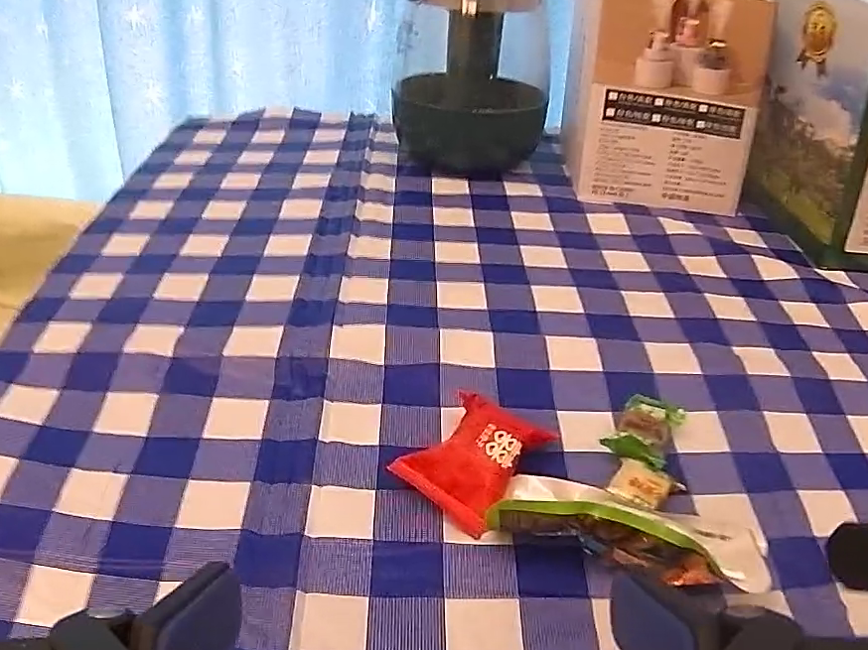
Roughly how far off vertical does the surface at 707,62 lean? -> 2°
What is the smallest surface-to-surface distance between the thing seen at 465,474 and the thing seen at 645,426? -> 1 in
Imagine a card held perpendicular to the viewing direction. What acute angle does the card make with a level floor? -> 55°
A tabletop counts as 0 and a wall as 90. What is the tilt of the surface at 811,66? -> 88°
